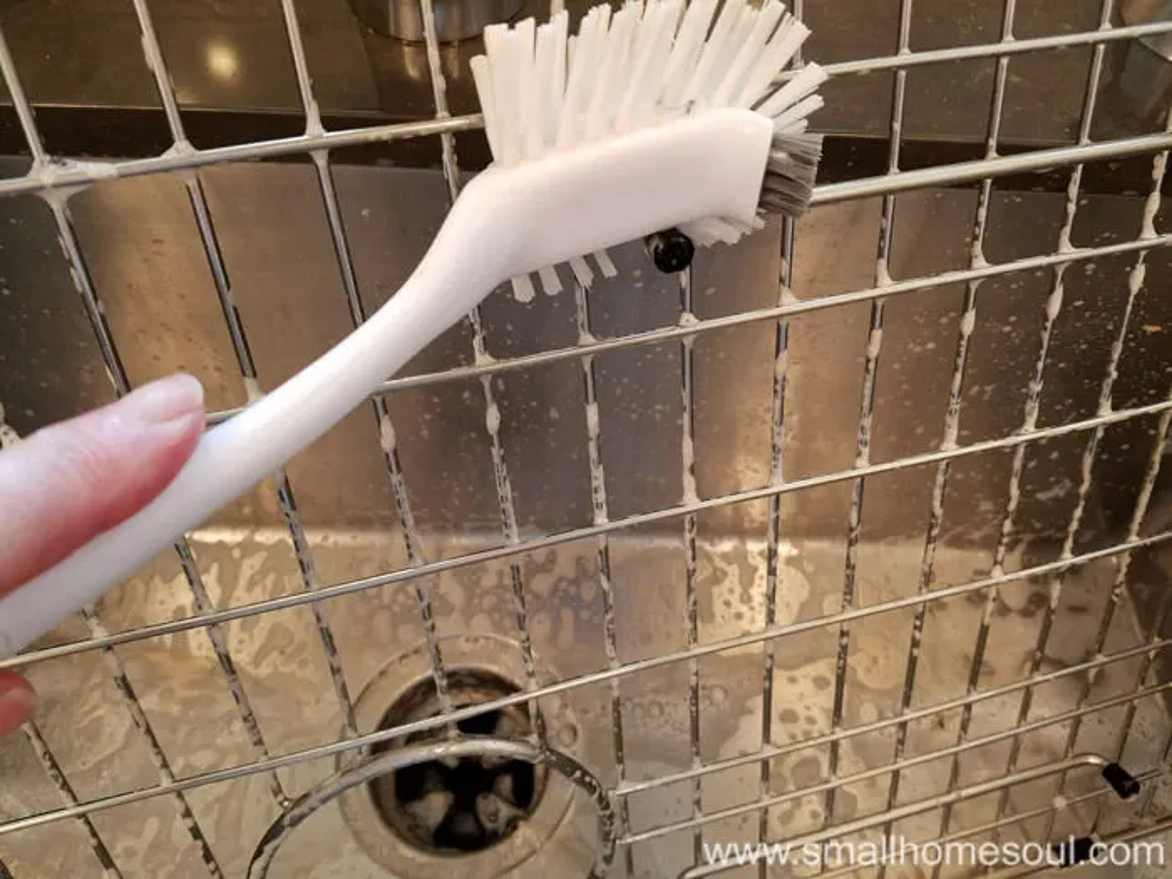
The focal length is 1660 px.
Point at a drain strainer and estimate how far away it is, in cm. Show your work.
Position in the image: (462, 781)
Endpoints: (444, 851), (478, 670)
Size in the image = √((478 - 444)² + (851 - 670)²) = 184 px
Real size ≈ 8.0 cm
Distance = focal length · real size / size in the image = 1660 · 8.0 / 184 = 72.2 cm
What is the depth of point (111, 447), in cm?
39.8
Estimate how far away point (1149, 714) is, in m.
0.743
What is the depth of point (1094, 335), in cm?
69.3
